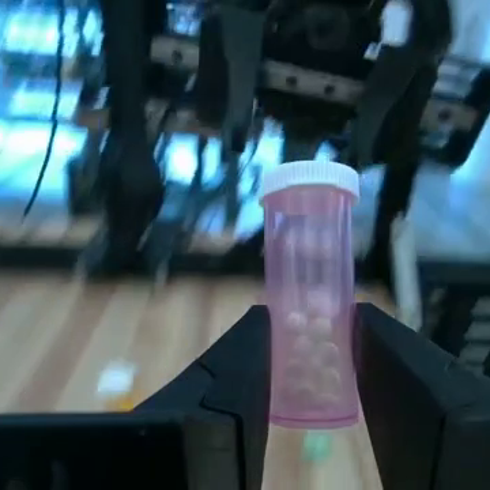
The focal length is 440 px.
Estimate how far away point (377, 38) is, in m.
0.222
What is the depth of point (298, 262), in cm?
10.4
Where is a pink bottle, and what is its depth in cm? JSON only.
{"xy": [308, 188], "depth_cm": 10.5}
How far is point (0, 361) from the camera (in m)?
0.439
